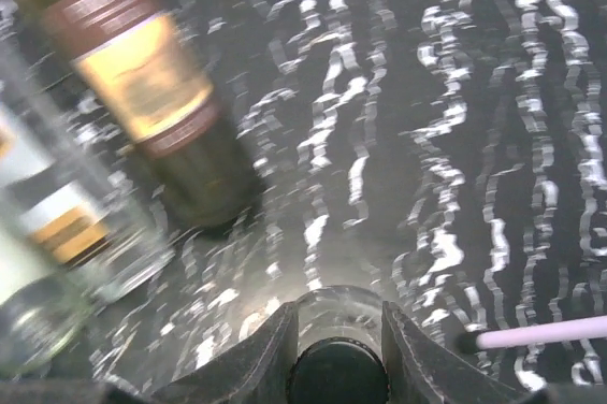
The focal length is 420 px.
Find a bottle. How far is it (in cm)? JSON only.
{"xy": [120, 43], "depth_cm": 25.2}
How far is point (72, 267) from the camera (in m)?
0.295
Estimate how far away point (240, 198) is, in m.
0.337
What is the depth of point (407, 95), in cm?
43.9
